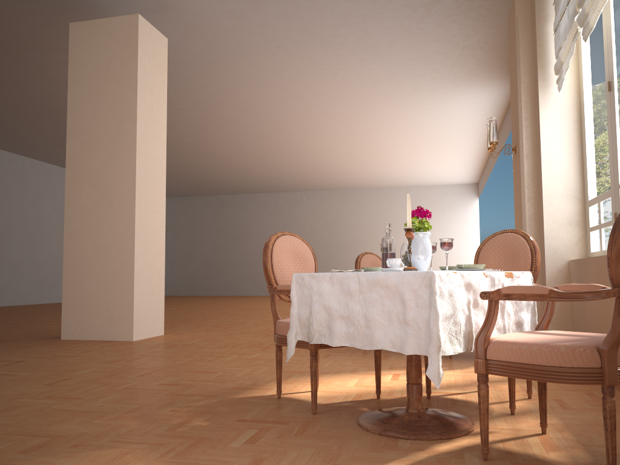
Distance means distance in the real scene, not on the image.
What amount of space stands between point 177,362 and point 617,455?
10.2ft

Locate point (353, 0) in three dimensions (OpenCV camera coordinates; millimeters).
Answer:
(530, -2882, 6481)

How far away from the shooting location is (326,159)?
49.7 feet

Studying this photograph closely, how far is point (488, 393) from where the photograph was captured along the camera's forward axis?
1.92m

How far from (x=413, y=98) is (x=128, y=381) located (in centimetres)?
811

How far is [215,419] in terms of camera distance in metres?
2.50

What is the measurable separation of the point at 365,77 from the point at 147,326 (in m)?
5.48

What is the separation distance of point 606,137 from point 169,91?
747 centimetres

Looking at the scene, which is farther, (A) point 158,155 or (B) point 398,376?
(A) point 158,155

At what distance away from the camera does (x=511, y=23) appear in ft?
18.2

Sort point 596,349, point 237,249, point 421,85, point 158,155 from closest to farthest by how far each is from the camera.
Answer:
point 596,349 < point 158,155 < point 421,85 < point 237,249

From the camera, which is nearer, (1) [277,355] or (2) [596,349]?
(2) [596,349]

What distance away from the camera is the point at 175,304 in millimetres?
14208

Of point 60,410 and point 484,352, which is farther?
point 60,410

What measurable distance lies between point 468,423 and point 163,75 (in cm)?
557

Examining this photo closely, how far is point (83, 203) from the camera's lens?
19.6 feet

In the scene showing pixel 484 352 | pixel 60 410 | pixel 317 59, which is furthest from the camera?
pixel 317 59

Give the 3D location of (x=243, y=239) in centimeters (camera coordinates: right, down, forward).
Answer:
(-260, 2, 2109)

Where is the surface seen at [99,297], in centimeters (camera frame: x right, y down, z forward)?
(-230, 64, 586)

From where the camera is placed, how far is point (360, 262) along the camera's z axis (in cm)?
559

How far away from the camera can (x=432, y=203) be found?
63.8ft

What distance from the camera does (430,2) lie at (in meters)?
6.55

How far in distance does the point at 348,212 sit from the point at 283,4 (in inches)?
545
